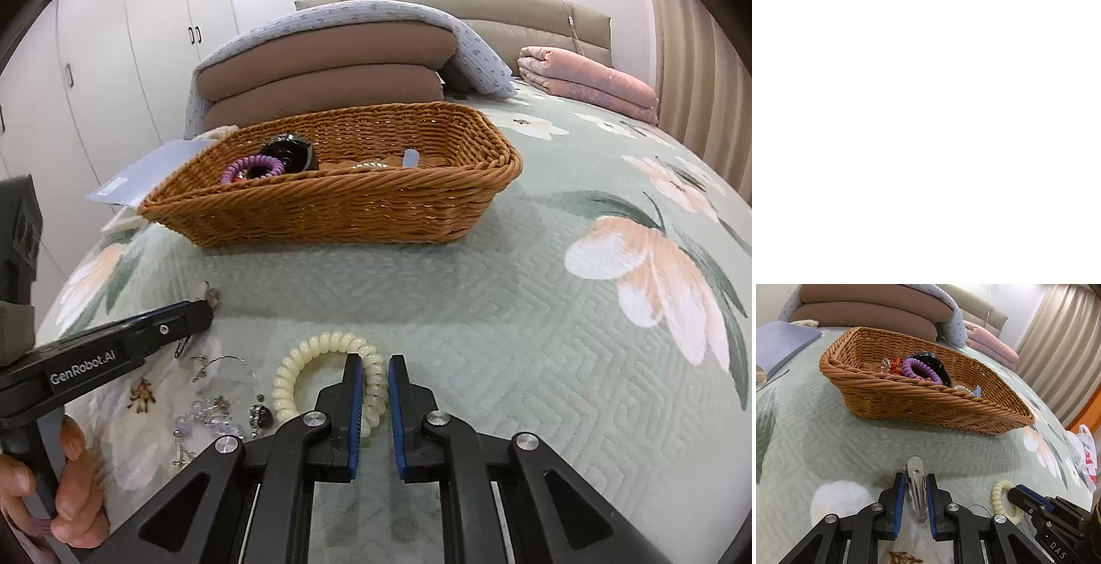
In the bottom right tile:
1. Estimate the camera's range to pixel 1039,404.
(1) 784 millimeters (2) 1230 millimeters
1
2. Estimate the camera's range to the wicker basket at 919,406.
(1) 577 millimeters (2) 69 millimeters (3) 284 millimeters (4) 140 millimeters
4
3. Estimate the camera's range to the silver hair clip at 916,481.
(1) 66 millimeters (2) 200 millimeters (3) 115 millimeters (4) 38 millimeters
3
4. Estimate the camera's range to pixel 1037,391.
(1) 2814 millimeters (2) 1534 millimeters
2
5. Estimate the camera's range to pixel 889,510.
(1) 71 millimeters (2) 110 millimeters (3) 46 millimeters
1
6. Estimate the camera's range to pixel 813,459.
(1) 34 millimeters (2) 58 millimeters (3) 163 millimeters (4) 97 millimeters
4
